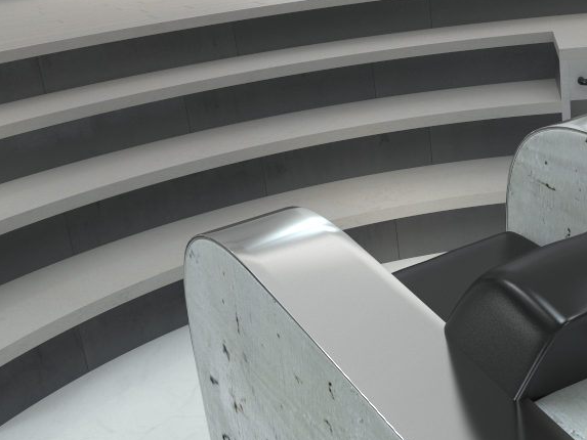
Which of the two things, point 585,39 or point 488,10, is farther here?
point 488,10

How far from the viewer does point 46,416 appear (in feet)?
7.20

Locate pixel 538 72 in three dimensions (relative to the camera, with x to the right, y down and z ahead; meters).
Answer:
(0.89, -0.54, 3.23)

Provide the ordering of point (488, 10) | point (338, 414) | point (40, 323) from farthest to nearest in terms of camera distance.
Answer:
point (488, 10) > point (40, 323) > point (338, 414)

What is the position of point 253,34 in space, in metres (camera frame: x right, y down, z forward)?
(-0.15, -0.71, 3.49)

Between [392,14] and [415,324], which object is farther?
[392,14]

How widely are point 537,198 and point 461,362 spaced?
0.73m

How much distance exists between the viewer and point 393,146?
300cm

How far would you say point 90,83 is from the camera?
10.9 feet

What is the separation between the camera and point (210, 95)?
3.15m

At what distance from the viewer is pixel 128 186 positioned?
2.74m

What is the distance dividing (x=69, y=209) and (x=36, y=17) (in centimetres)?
174

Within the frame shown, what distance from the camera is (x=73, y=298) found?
2.39 m

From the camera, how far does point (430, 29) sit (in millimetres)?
3542

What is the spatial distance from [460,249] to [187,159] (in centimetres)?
138

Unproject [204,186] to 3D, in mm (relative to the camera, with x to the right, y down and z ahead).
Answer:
(-275, -105, 2862)

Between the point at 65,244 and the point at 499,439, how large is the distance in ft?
6.41

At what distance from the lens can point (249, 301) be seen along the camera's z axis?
47.1 inches

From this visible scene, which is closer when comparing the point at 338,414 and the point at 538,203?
the point at 338,414

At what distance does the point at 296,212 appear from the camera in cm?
131

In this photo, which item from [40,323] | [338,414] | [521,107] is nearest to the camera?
[338,414]

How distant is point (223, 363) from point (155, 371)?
100cm

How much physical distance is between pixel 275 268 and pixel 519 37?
91.0 inches
